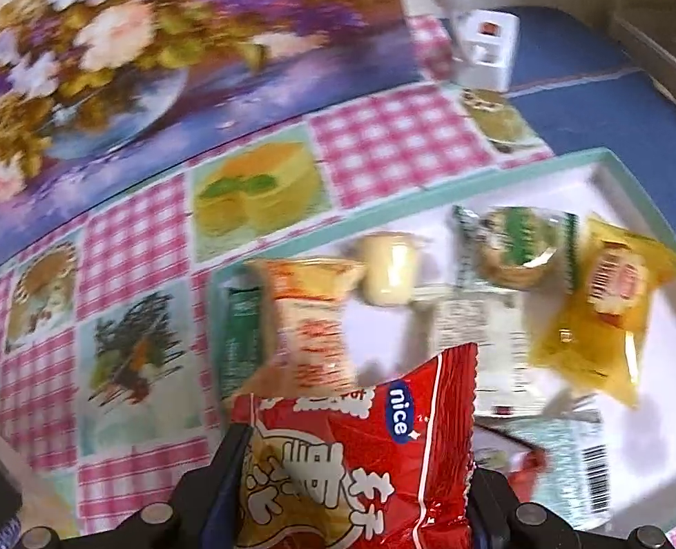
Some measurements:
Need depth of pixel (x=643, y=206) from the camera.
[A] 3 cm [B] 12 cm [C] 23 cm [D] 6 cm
C
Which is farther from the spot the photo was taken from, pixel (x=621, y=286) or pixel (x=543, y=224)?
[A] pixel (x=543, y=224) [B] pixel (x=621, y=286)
A
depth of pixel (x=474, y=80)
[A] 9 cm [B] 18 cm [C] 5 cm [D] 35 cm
D
